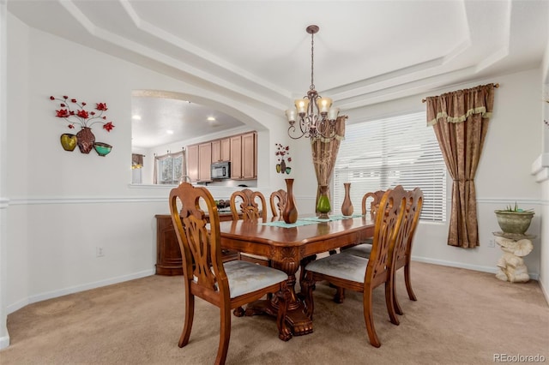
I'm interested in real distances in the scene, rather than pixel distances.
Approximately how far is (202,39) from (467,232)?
3980 millimetres

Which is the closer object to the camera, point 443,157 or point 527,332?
point 527,332

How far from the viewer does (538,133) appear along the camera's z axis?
10.3 ft

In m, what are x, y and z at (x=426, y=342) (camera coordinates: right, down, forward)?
(0.98, 1.03, 1.74)

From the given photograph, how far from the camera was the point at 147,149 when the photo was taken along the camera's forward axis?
942cm

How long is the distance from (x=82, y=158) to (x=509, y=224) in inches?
179

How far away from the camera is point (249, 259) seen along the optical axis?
248 cm

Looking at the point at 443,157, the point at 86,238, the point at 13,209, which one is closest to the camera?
the point at 13,209

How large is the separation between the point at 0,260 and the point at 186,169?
644 centimetres

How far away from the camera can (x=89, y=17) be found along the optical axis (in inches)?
95.7

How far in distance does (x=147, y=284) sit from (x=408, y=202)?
270 cm

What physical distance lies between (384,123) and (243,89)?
92.0 inches

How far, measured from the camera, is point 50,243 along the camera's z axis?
8.23ft

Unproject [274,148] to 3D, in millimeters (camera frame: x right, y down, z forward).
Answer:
(-8, -637, 5078)

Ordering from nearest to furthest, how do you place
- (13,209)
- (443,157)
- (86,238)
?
(13,209)
(86,238)
(443,157)

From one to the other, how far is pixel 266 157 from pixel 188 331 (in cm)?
368

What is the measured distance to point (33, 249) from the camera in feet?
7.92

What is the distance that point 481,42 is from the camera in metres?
2.80

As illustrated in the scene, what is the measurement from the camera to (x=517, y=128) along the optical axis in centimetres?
327

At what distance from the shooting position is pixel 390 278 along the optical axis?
1.95m

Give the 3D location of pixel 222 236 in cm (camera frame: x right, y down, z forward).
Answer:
(-34, 36, 178)
